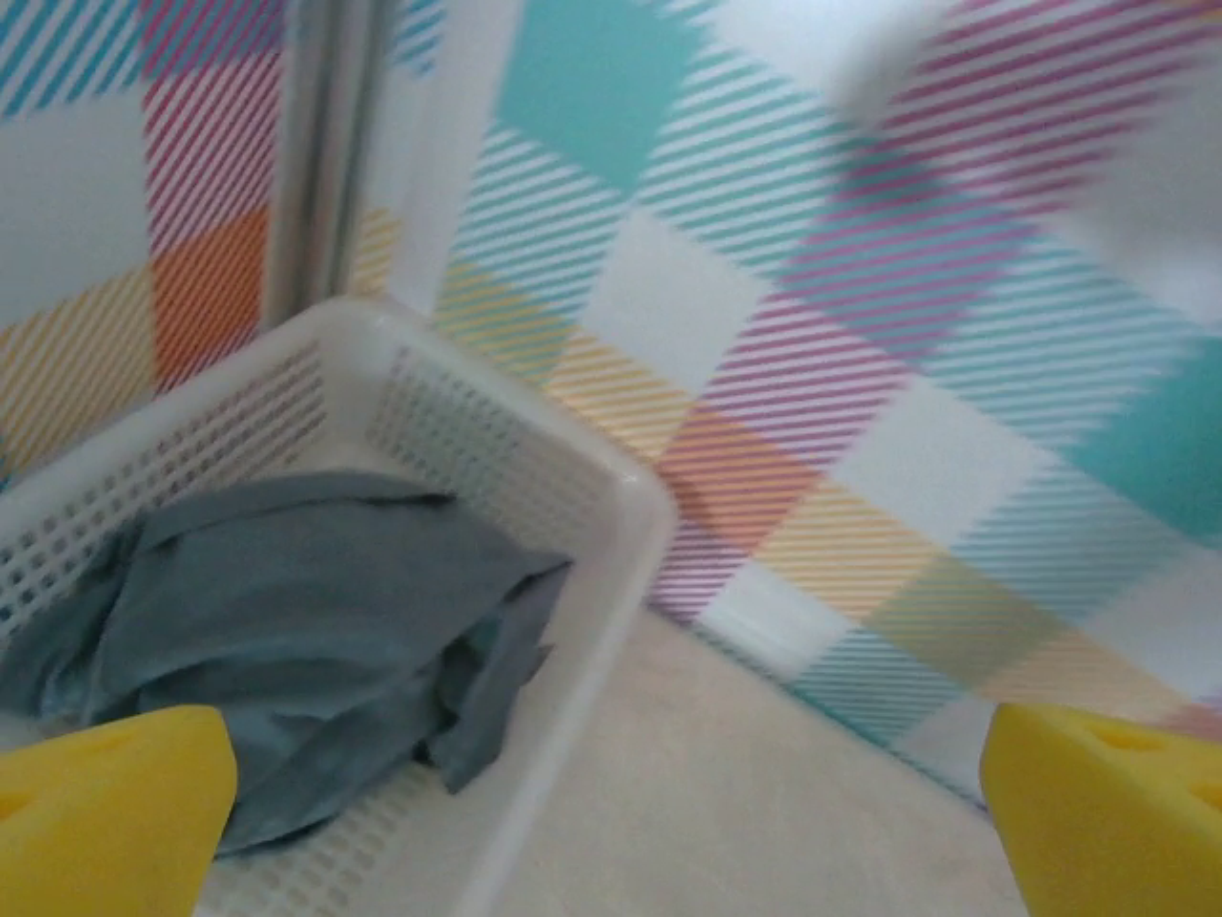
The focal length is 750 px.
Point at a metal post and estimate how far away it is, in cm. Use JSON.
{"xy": [316, 155], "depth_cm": 41.0}
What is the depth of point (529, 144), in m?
0.39
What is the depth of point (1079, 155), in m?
0.31
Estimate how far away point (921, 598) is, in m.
0.47
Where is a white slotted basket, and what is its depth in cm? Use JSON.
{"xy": [621, 499], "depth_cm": 46.9}
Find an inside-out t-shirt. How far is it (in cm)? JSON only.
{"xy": [285, 621], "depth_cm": 31.8}
